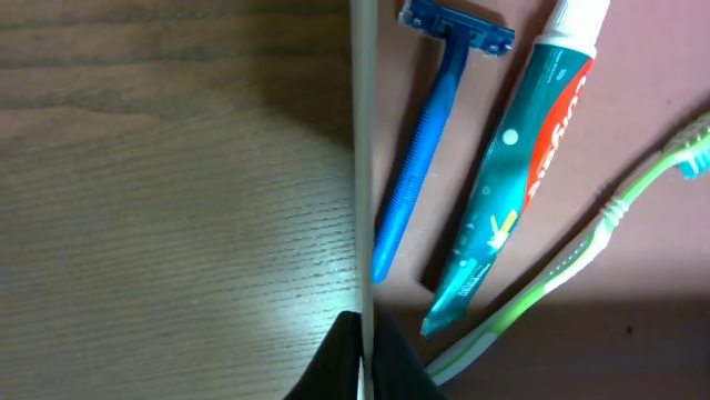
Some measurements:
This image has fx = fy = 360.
Which way in the onboard image, up or down, gets the tool pointing at the green toothbrush?
Answer:
up
Determine if the end effector, advanced 4 cm along its pointing direction, would still be short of the green toothbrush.
Answer:
Yes
Given the gripper's current pointing direction, how far ahead of the fingertips is the blue plastic razor, in cm? Number only.
Answer:
7.8
I'm teleoperating. How do I nudge the gripper in its own frame to get to the toothpaste tube, in cm?
Answer:
right by 6.5, up by 3.0 and forward by 6.3
I'm trying to aim at the blue plastic razor — tell me the sideways and up/down shift. Give it in cm.
Answer:
right by 3.9 and up by 7.1
Where's the green toothbrush relative to the claw, left or right?
Answer:
right
